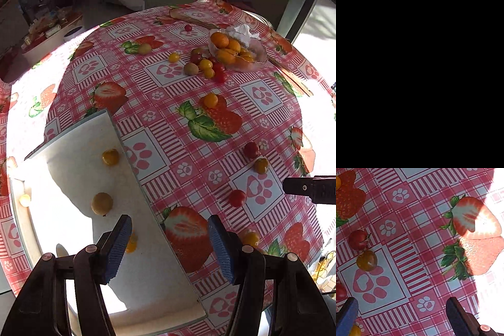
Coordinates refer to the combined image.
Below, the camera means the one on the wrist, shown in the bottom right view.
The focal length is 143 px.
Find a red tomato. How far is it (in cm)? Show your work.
Pixel: (358, 240)
Edges: (356, 250), (360, 229)
Size in the image = √((360 − 356)² + (250 − 229)²) = 21 px
Real size ≈ 2.3 cm
Distance from the camera = focal length × real size ÷ size in the image = 143 × 2.3 ÷ 21 = 15.7 cm
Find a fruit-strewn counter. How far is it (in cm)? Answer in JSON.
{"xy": [428, 201], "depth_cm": 14.5}
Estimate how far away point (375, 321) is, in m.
0.165
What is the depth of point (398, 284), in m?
0.157
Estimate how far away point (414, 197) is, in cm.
14.7
